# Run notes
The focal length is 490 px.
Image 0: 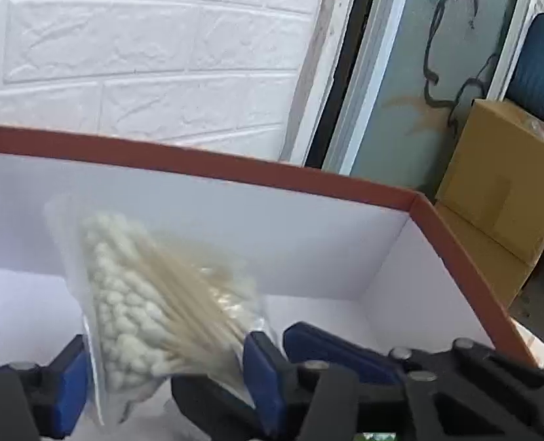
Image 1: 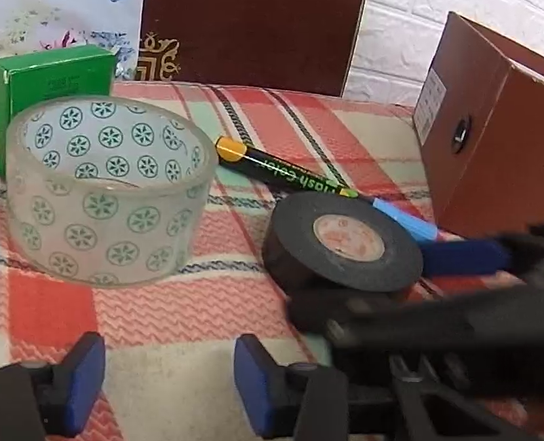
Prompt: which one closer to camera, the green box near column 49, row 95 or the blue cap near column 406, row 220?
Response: The green box.

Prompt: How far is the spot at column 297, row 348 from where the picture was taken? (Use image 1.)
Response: Roughly 182 millimetres.

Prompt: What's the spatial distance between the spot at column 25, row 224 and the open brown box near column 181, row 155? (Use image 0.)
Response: Roughly 102 millimetres.

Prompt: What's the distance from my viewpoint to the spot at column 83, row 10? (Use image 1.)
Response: Roughly 336 millimetres.

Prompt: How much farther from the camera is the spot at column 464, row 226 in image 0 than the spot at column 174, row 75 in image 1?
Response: 800 millimetres.

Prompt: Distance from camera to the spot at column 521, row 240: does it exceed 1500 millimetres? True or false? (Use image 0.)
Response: False.

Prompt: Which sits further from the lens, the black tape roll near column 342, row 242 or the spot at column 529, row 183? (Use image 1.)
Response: The spot at column 529, row 183.

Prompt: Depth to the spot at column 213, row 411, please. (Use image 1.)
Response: Roughly 146 millimetres.

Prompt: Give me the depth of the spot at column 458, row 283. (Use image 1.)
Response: Roughly 247 millimetres.

